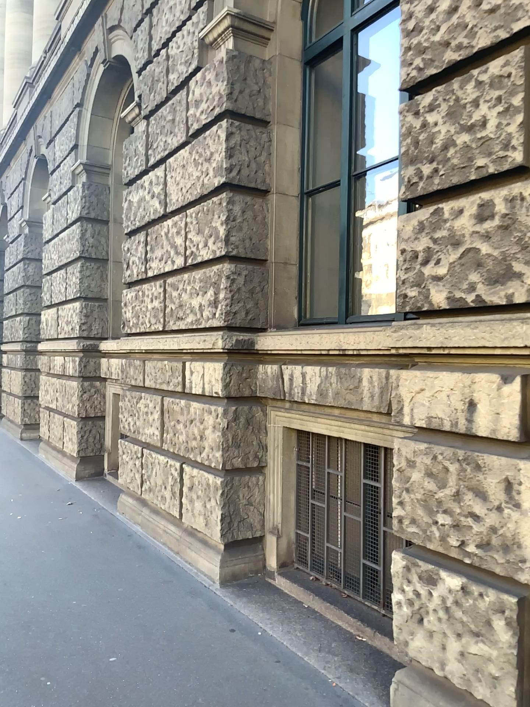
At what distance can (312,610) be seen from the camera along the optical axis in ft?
11.8

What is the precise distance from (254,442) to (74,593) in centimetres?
155

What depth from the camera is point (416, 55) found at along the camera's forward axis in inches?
104

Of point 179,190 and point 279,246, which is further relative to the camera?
point 179,190

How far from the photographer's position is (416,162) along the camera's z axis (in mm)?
2566

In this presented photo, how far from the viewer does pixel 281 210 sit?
437cm

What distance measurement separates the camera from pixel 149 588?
3982 mm

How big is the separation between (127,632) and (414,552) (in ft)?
5.98

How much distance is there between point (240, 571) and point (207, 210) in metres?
2.69

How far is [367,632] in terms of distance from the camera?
3.26 m

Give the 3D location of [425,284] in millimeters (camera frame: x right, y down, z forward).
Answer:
(701, -267, 2533)

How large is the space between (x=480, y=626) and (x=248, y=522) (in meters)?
2.17

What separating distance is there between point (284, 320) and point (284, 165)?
1.17m

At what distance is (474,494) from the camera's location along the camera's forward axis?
2285 mm

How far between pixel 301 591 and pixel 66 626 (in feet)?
4.79

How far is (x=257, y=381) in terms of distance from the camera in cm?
415

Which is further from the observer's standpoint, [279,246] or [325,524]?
[279,246]

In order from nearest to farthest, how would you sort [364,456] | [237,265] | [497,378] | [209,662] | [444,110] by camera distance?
[497,378] → [444,110] → [209,662] → [364,456] → [237,265]

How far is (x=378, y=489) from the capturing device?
11.4 feet

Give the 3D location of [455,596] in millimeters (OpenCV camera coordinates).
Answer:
(770, 1007, 2340)

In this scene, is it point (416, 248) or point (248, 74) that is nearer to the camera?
point (416, 248)

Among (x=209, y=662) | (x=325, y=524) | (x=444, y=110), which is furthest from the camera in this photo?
(x=325, y=524)

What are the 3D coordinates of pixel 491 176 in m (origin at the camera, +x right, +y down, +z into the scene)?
(0.89, -0.66, 2.27)
